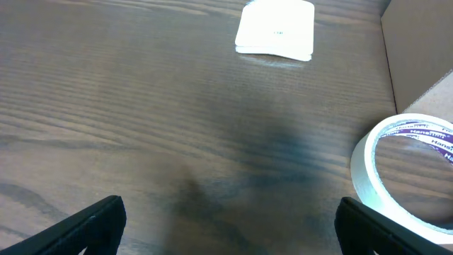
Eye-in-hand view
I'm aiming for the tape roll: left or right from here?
right
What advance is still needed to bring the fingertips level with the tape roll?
0.090 meters
